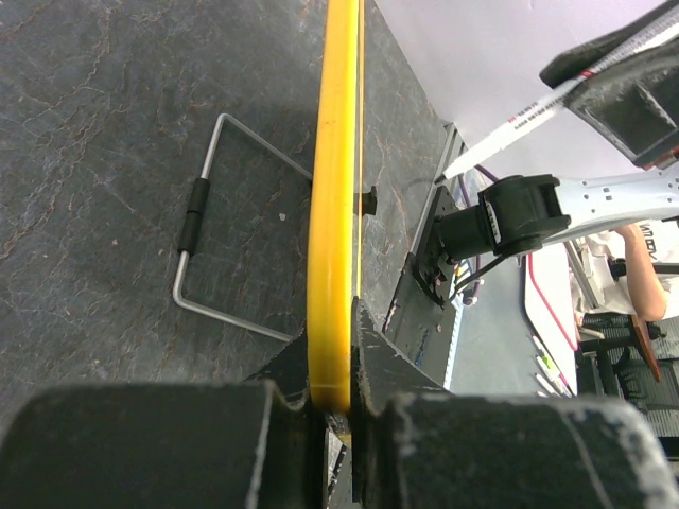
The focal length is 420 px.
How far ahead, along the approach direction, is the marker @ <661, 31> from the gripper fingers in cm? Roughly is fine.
approximately 11 cm
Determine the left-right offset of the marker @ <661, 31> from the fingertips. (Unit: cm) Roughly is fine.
right: 15 cm
